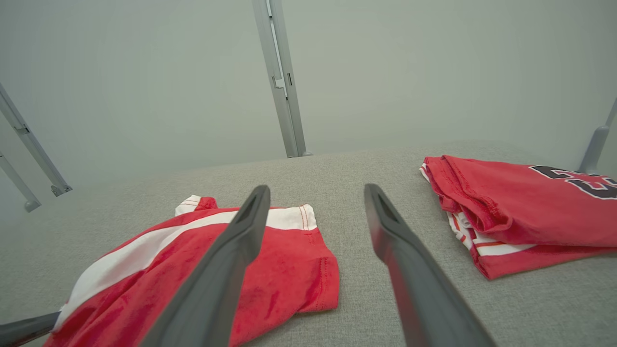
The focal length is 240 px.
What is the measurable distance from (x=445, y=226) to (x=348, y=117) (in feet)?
1.790

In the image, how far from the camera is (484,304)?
0.619 ft

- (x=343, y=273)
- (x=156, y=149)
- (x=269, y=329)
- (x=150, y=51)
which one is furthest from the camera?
(x=156, y=149)

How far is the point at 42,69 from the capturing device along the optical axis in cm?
74.8

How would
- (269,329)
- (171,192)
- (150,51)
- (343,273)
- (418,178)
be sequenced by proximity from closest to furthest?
(269,329), (343,273), (418,178), (171,192), (150,51)

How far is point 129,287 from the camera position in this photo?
20.5 cm

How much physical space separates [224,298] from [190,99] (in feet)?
2.713

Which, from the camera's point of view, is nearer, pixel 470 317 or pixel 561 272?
pixel 470 317

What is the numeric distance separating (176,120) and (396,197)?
30.19 inches

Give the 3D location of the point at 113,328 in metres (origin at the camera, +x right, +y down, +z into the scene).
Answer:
(-0.150, 0.121, 0.177)

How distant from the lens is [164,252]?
229 millimetres

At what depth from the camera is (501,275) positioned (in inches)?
8.07

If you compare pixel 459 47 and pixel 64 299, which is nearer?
pixel 64 299

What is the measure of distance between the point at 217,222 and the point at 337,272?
13.2cm

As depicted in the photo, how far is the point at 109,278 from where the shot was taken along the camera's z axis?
0.207m

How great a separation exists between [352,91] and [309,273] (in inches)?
24.23

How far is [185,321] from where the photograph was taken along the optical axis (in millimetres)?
54

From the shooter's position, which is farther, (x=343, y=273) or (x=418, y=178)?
(x=418, y=178)

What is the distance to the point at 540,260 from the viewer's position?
20.5cm

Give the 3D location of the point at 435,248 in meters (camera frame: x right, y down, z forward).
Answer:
(0.130, 0.077, 0.240)

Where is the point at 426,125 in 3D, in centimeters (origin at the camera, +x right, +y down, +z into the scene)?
(37.1, -14.9, 74.1)

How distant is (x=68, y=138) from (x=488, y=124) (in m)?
1.464

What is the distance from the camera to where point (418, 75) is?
2.220 feet
